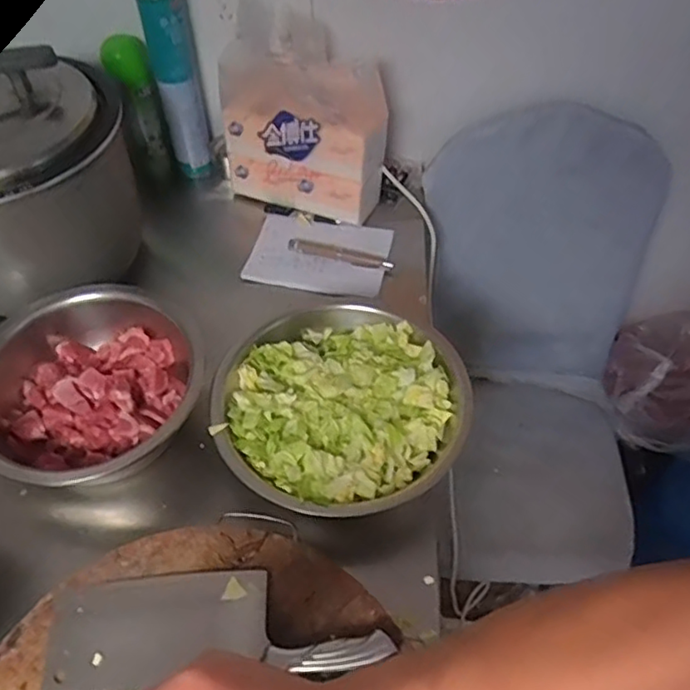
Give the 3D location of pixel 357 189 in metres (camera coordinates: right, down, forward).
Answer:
(0.019, -0.235, 0.974)

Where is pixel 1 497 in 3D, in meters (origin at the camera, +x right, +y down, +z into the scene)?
(-0.456, 0.202, 0.795)

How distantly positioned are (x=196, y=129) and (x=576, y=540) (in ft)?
3.183

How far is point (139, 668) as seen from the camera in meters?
0.542

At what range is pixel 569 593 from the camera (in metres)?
0.376

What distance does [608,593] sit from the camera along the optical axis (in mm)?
359

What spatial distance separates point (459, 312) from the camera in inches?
50.48

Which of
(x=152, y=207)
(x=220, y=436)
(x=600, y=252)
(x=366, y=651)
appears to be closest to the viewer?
(x=366, y=651)

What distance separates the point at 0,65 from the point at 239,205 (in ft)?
1.410

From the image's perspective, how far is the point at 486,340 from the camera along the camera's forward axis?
130.0 centimetres

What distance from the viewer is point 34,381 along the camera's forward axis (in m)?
0.801

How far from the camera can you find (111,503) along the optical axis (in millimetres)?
768

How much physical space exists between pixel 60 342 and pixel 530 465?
83.9 centimetres

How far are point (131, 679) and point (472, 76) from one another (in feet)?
3.235

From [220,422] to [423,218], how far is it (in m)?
0.542

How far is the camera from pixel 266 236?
102.3 cm

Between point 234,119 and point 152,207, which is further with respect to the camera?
point 152,207

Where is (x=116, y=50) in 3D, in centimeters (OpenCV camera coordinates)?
(-34.9, -44.7, 97.2)

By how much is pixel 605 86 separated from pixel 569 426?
60.9 centimetres

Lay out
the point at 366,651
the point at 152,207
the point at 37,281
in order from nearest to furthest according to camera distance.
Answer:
the point at 366,651 < the point at 37,281 < the point at 152,207

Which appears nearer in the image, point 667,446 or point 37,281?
point 37,281

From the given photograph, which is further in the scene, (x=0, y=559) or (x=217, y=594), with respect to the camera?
(x=0, y=559)

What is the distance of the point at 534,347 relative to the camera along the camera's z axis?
1.301 meters
